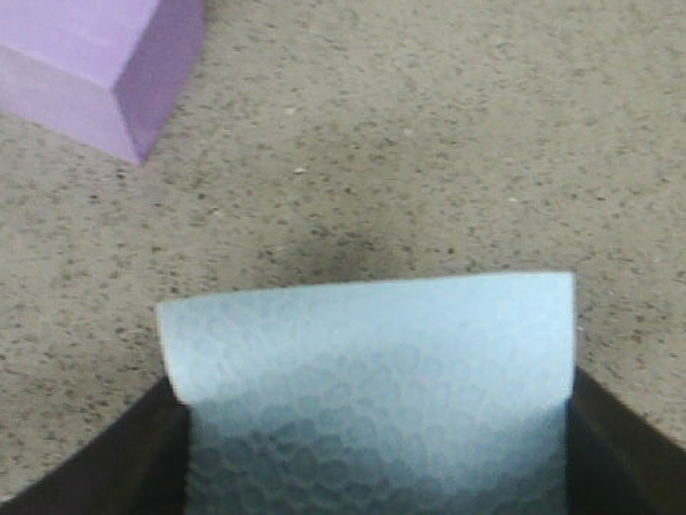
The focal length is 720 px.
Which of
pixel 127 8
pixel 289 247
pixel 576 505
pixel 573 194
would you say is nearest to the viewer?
pixel 576 505

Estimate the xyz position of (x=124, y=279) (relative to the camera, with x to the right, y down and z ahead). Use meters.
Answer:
(-0.077, 0.008, 0.261)

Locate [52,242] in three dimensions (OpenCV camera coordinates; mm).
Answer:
(-102, -5, 261)

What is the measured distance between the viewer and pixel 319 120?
287mm

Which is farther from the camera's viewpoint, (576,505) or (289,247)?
(289,247)

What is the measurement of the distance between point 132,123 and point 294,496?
17.3 cm

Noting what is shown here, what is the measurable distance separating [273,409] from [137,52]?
0.157 metres

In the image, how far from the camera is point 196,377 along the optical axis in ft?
0.336

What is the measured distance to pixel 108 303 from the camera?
0.258m

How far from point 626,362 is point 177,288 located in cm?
17.1

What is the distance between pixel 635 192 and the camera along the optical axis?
29.5 centimetres

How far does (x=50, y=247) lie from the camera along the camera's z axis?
261 millimetres

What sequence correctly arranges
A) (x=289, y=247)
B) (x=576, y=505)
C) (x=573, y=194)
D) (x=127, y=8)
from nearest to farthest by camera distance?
1. (x=576, y=505)
2. (x=127, y=8)
3. (x=289, y=247)
4. (x=573, y=194)

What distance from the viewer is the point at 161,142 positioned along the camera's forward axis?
0.276m

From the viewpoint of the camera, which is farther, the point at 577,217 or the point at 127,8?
the point at 577,217

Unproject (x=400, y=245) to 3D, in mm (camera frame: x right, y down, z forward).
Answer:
(22, -5, 277)

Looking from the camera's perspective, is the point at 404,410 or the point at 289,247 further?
the point at 289,247

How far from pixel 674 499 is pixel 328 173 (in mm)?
218

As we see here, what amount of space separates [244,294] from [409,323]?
24 mm

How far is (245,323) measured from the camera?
0.102 m

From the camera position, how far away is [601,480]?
0.289 ft

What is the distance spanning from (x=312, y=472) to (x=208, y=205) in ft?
0.603

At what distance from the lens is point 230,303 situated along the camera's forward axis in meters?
0.102
